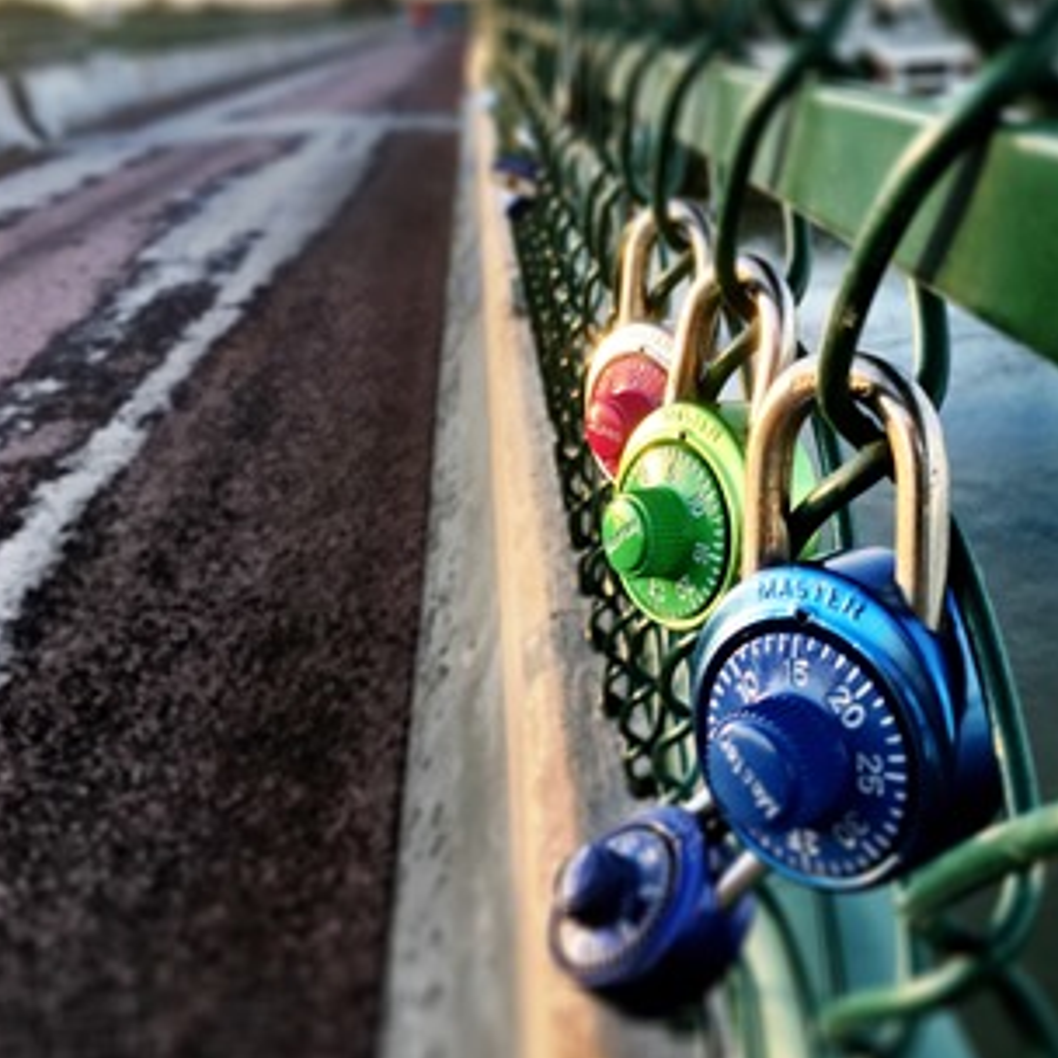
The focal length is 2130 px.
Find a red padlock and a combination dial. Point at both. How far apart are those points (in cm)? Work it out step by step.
Red padlock: at (635, 339), depth ≈ 49.1 cm
Combination dial: at (809, 756), depth ≈ 33.4 cm
Gap across the image ≈ 8.3 cm
Depth gap = 49.1 − 33.4 = 15.7 cm
Total distance = √(gap across the image² + depth gap²) = √(8.3² + 15.7²) = 17.8 cm
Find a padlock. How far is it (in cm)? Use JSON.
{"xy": [847, 669], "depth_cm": 33.3}
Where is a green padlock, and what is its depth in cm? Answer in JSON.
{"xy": [697, 461], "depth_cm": 41.6}
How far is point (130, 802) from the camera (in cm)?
53.4
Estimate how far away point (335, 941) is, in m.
0.465
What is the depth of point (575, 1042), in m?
0.353
